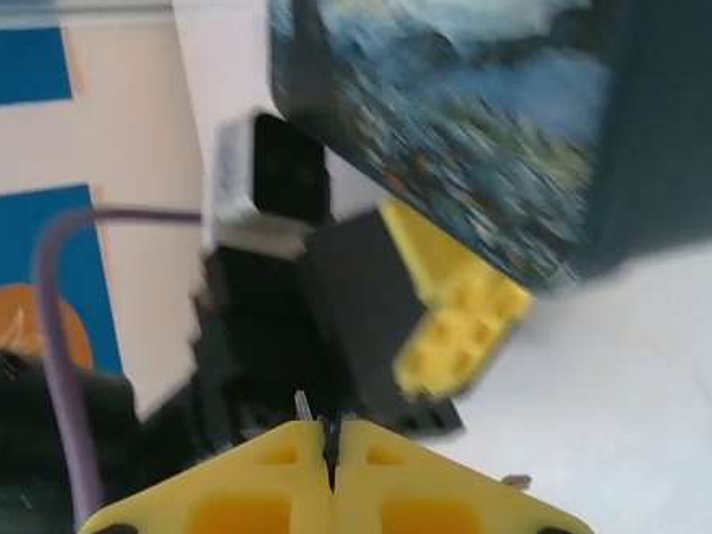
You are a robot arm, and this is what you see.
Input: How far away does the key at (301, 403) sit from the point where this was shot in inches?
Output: Roughly 7.7 in from the viewpoint.
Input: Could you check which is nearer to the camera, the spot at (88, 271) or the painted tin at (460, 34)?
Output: the painted tin at (460, 34)
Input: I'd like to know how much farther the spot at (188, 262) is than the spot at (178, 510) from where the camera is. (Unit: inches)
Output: 28.1 in farther.
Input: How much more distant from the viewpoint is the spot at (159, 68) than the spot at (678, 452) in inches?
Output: Close to 23.2 in.
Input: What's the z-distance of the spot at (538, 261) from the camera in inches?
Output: Around 5.2 in.
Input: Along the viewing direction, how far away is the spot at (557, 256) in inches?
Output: Around 5.0 in.
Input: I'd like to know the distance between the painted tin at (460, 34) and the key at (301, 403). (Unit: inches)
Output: Best guess: 4.6 in.
